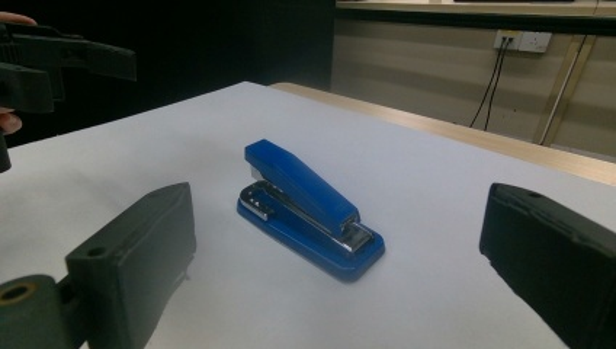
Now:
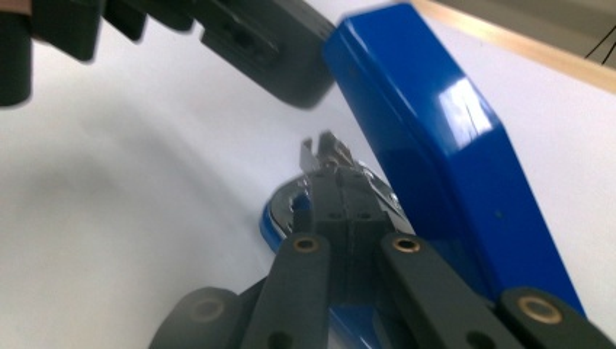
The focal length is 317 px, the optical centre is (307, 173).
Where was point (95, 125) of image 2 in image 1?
[138, 184]
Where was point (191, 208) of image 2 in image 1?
[201, 209]
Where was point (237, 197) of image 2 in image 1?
[223, 201]
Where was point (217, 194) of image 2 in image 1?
[213, 202]
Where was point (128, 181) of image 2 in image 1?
hidden
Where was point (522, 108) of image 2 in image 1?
[374, 144]
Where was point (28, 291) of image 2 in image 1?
hidden
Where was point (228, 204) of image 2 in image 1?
[220, 205]
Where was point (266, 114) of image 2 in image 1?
[234, 166]
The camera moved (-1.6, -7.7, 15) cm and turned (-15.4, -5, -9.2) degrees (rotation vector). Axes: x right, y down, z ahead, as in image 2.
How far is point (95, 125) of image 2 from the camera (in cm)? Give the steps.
Same point in image 1: (138, 184)
Lens distortion: small
With the camera's turn undone = (138, 184) rotated by (15.4, 5, 9.2) degrees = (174, 74)
Disparity in x = 174 - 95 = 79 px
Pixels from centre = 174 - 307 = -133 px
Depth = (focal length * move right - pixels from centre * move ahead) / disparity = (317 * (-1.6) - (-133) * 15) / 79 = (-507.2 - (-1995)) / 79 = 1487.8 / 79 = 18.8 cm
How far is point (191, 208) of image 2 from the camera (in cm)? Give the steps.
Same point in image 1: (201, 209)
Lens distortion: small
With the camera's turn undone = (201, 209) rotated by (15.4, 5, 9.2) degrees = (232, 109)
Disparity in y = 109 - 208 = -99 px
Pixels from centre = 109 - 173 = -64 px
Depth = (focal length * move down - pixels from centre * move ahead) / disparity = (317 * (-7.7) - (-64) * 15) / (-99) = (-2440.9 - (-960)) / (-99) = -1480.9 / (-99) = 15.0 cm
